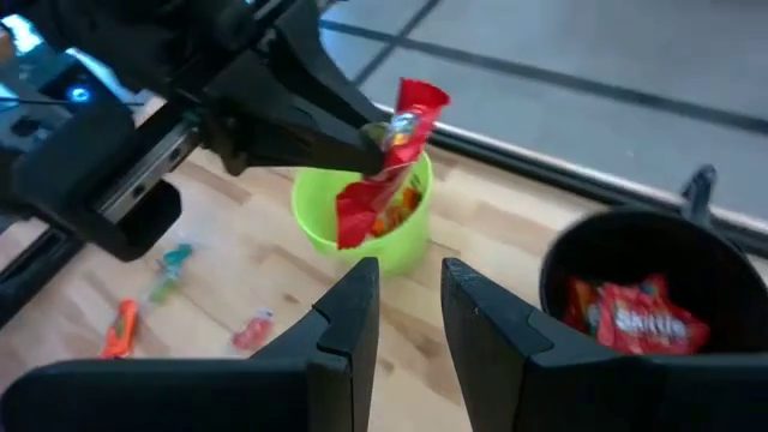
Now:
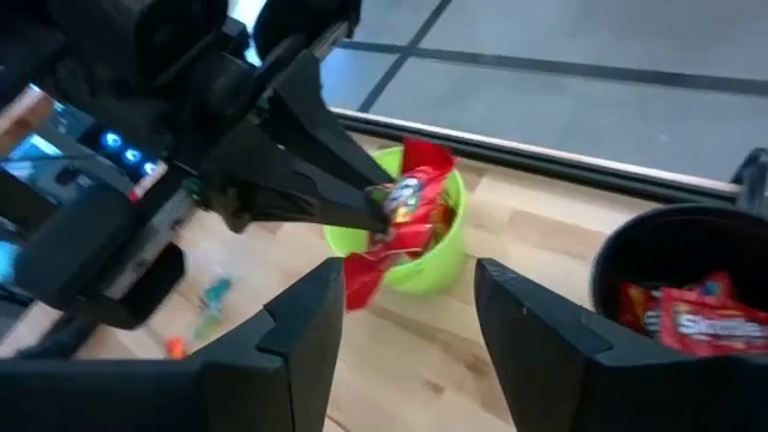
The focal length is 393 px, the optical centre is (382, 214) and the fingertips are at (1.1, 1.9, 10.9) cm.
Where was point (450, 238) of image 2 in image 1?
[414, 222]
